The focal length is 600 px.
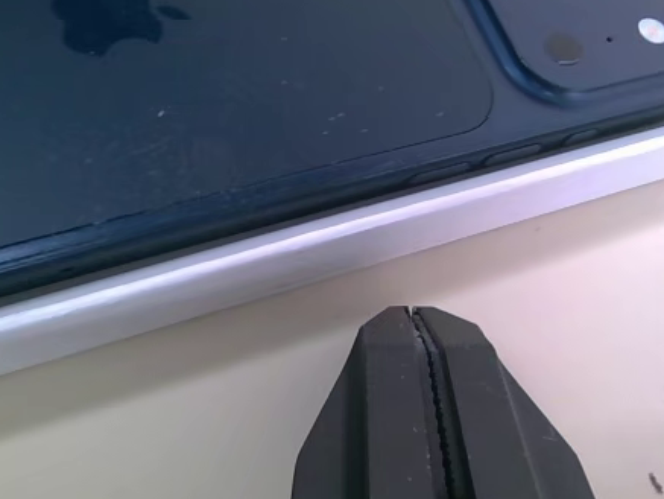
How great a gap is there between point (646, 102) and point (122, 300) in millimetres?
92

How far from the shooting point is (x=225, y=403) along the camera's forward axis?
0.097 metres

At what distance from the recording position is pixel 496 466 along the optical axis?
0.196 ft

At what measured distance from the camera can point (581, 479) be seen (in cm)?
6.2

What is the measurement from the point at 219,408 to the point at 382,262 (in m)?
0.037

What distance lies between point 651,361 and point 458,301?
38 millimetres

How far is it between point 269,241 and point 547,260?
0.055 metres

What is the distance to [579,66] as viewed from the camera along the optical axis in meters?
0.103

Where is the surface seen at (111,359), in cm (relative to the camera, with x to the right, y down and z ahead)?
(-3.5, 1.8, 9.7)

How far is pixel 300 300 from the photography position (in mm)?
103

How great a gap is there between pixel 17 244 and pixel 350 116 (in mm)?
51

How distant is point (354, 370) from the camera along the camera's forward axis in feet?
0.244

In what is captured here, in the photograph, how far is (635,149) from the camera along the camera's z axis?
0.346ft

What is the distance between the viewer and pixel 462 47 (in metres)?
0.104

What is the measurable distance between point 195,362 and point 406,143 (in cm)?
4.9

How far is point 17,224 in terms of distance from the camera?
82mm

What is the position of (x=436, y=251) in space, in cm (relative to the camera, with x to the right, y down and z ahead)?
(1.9, 0.0, 10.9)

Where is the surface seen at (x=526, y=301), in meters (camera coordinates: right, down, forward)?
(0.036, 0.010, 0.110)

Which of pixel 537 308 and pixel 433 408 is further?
pixel 537 308

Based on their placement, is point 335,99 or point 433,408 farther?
point 335,99
